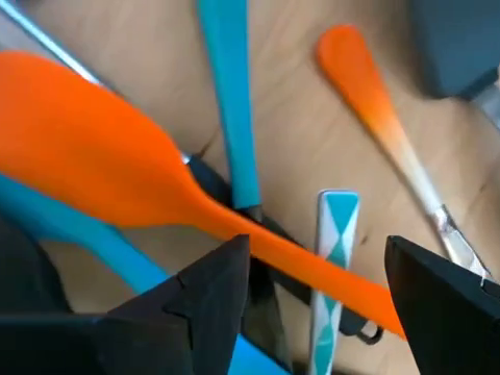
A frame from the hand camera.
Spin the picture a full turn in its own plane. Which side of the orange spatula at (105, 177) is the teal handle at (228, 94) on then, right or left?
right

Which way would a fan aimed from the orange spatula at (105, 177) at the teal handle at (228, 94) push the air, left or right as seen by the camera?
right

